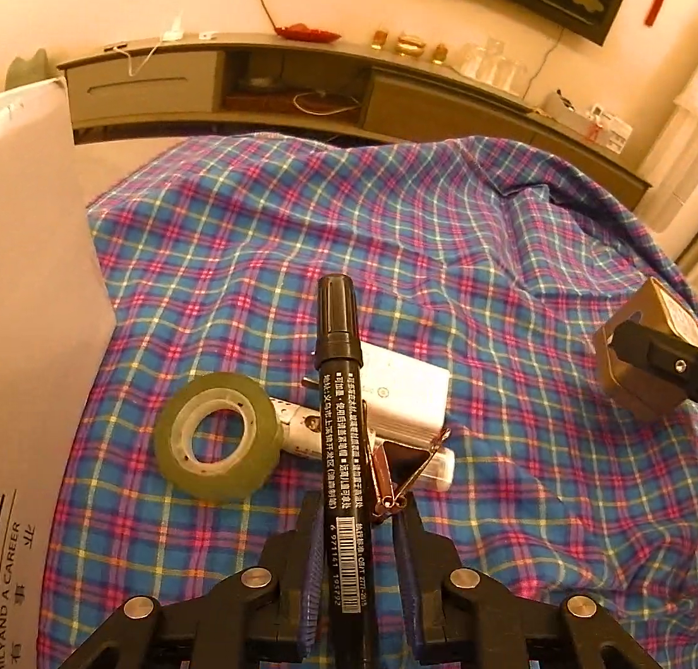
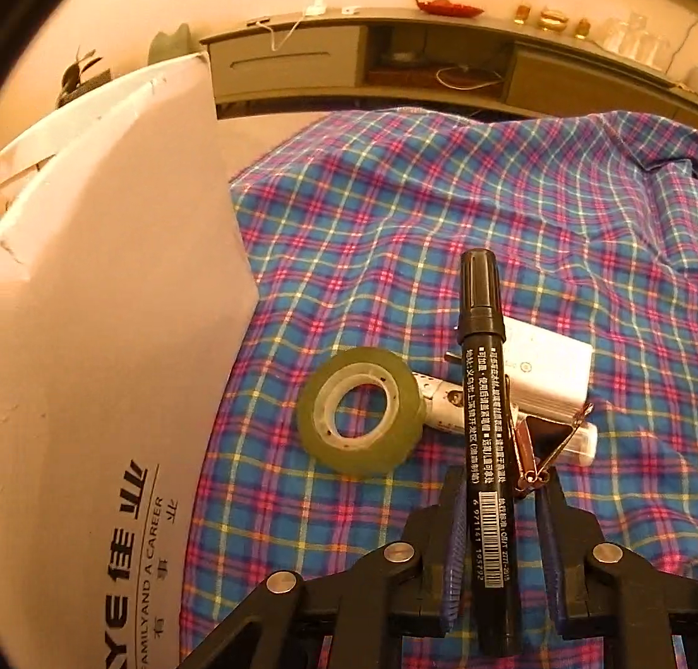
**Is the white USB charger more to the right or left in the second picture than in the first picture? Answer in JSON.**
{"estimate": "right"}

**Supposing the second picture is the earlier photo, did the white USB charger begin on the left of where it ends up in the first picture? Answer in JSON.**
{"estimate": "no"}

